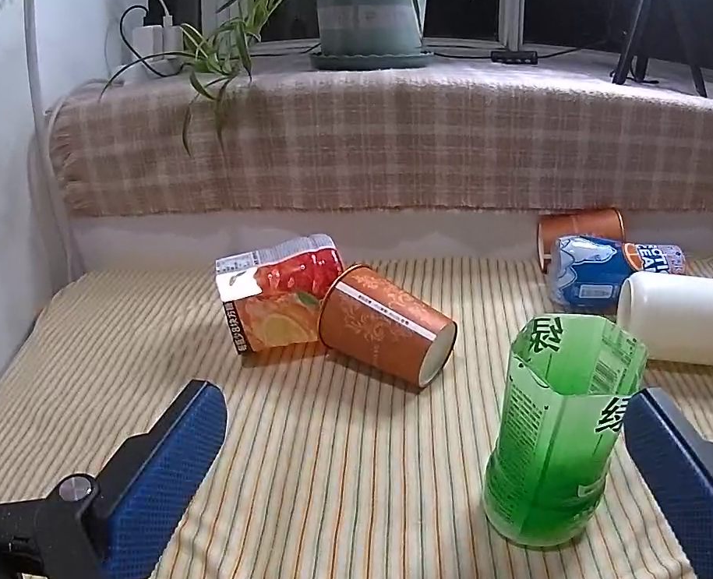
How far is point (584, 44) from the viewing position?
1028 mm

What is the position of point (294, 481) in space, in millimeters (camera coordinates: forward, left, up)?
(275, 40, -117)

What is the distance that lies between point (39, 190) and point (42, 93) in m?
0.114

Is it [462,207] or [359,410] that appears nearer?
[359,410]

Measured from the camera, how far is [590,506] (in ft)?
0.680

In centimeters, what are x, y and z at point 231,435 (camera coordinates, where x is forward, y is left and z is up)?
(30.8, 8.6, -9.9)

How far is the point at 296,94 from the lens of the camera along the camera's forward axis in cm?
42.8

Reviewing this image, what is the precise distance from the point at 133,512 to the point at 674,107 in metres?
0.544

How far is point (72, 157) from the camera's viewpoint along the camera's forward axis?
0.469 metres

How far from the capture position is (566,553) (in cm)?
21.4

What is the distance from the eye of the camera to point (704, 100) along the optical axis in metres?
0.398

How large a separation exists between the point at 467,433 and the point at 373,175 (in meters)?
0.268

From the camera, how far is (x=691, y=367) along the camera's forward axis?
0.324 meters

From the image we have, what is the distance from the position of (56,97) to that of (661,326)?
0.674 meters

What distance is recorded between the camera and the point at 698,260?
458 mm

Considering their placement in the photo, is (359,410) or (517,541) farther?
(359,410)

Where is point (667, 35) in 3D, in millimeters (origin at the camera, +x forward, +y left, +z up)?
(1002, -861, 714)

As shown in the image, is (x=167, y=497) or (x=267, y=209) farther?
(x=267, y=209)

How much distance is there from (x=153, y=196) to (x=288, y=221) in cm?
15.6

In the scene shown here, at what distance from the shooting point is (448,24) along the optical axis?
3.546 feet

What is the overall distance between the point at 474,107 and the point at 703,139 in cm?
27.0

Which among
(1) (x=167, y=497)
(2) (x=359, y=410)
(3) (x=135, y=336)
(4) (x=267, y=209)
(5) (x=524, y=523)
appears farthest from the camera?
(4) (x=267, y=209)

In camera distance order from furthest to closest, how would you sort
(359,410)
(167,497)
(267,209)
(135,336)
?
1. (267,209)
2. (135,336)
3. (359,410)
4. (167,497)
